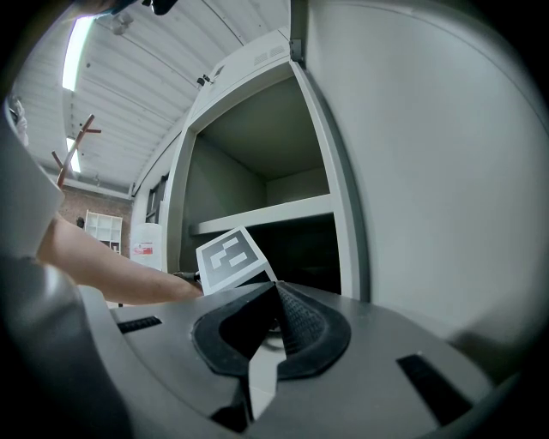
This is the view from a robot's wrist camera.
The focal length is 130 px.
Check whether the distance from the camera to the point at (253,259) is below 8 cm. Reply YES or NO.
NO
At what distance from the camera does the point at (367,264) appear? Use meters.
0.067 m
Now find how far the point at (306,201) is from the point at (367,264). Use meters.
0.092 m
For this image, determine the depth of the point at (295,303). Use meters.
0.077 m
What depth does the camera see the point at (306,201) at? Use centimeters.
14.3 cm
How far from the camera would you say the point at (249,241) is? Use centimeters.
13.8 cm
